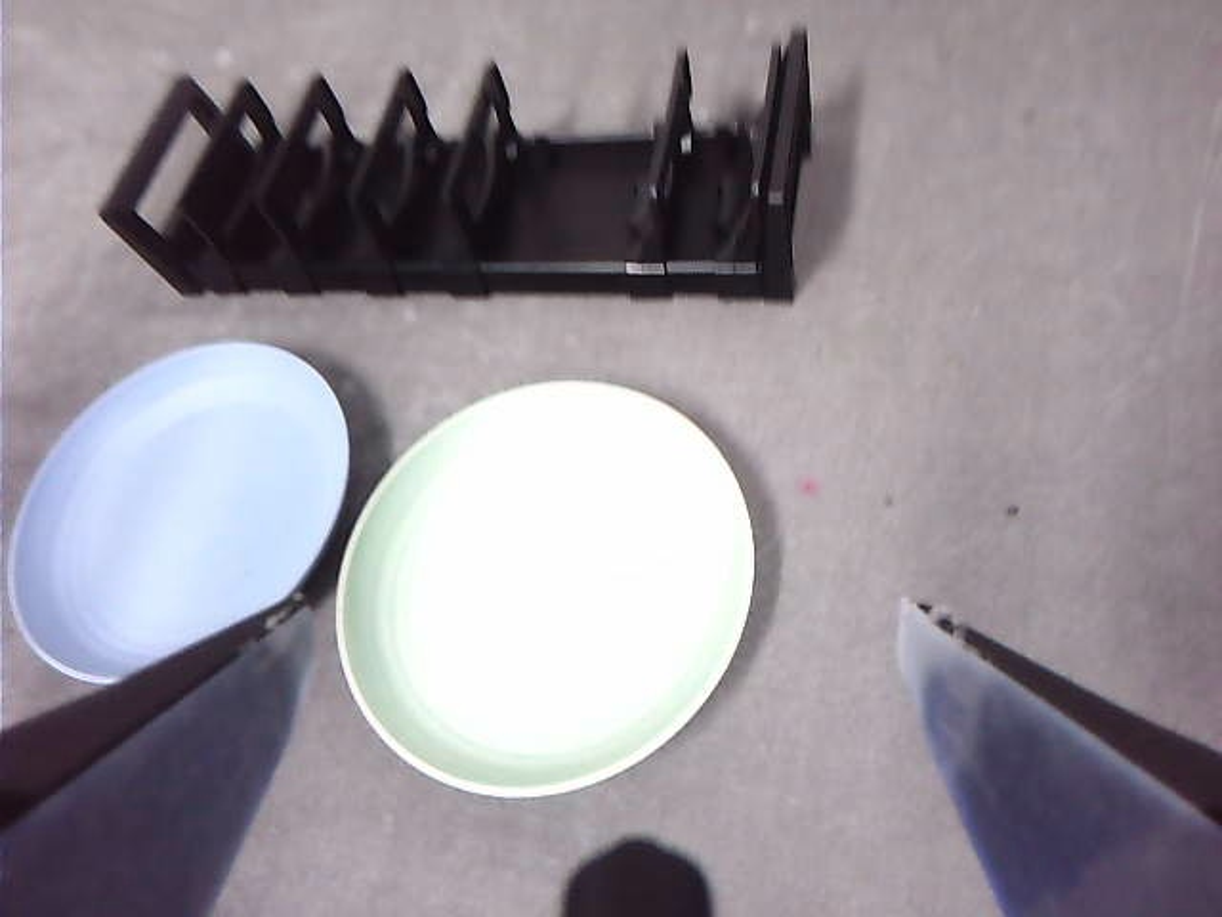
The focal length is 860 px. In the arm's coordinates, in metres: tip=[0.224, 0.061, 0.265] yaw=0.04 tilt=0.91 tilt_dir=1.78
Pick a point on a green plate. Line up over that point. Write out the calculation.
Green plate: pixel (545, 581)
Going straight down, the gripper lands at: (752, 829)
Error right in the picture ≈ -0.093 m
Error up in the picture ≈ 0.113 m
Picture right, in the arm's axes = (cos(yaw), sin(yaw)) = (cos(0.04), sin(0.04)) = (0.999, 0.040)
Picture up, in the arm's axes = (-sin(yaw), cos(yaw)) = (-0.040, 0.999)
Move = error right × picture right + error up × picture up = -0.093 × (0.999, 0.040) + 0.113 × (-0.040, 0.999) = (-0.097, 0.109) m
Goal = tip + move = (0.224, 0.061) + (-0.097, 0.109) = (0.127, 0.170) m
Length of the move = √((-0.097)² + 0.109²) = 0.146 m
Lined up before moving (within 0.02 m)? 0.146 ≥ 0.02, so no
